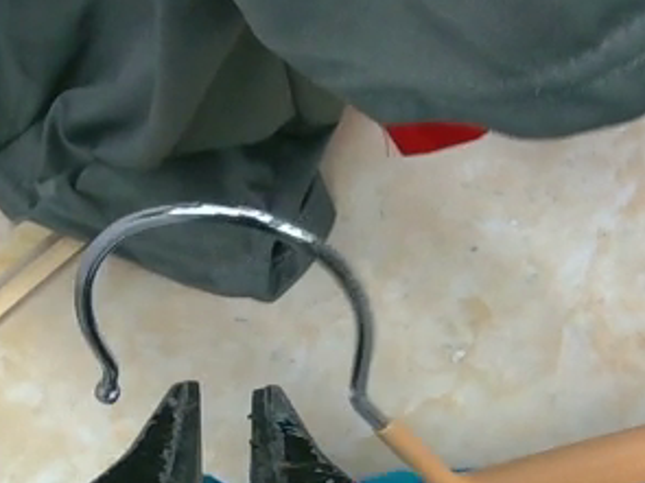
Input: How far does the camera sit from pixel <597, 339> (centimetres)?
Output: 44 cm
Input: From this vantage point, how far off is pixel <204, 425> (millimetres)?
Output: 448 mm
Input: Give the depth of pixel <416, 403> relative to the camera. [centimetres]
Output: 43 cm
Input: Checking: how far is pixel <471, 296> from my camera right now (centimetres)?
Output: 46 cm
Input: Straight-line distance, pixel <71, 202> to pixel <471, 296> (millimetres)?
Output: 232 mm
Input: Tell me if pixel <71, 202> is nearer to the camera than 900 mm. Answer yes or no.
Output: Yes
